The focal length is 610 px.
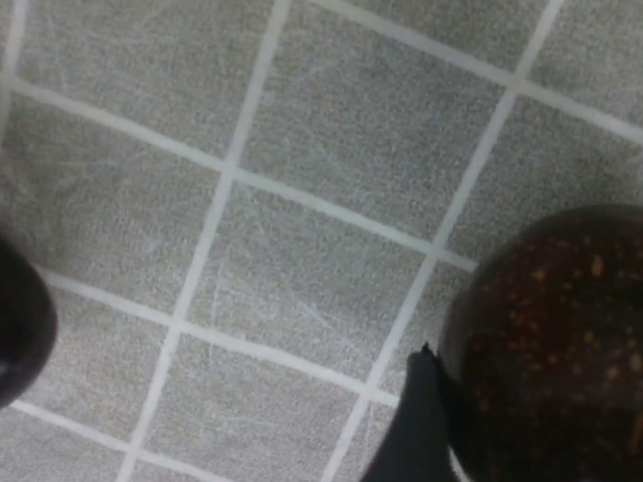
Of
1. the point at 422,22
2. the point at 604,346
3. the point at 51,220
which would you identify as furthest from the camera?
the point at 51,220

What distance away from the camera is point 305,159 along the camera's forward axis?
13.0 cm

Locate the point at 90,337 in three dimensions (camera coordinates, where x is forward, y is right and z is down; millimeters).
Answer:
(149, -55, 23)

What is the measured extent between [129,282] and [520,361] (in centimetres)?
9.1

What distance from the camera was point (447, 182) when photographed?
12.8 cm

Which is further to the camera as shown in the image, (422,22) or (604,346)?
(422,22)

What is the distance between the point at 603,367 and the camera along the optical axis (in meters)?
0.087

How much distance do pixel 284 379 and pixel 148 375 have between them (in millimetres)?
33

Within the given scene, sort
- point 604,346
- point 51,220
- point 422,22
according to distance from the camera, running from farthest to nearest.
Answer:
point 51,220
point 422,22
point 604,346

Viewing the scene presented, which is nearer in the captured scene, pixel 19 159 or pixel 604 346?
pixel 604 346

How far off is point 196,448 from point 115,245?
0.056 meters

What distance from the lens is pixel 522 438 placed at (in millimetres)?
92

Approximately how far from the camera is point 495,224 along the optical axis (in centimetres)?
13.0

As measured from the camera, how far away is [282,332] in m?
0.143

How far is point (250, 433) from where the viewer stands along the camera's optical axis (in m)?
0.153

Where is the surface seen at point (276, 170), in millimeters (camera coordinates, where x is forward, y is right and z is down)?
(131, -9, -15)

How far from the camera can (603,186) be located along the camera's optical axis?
12.4cm

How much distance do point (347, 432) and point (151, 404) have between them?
49mm

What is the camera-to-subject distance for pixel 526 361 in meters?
0.093

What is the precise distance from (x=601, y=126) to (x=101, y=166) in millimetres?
105

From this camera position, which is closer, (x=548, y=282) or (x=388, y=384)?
(x=548, y=282)

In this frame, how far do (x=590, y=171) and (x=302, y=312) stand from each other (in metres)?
0.070

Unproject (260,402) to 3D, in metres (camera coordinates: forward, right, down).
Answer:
(0.150, -0.015, 0.039)
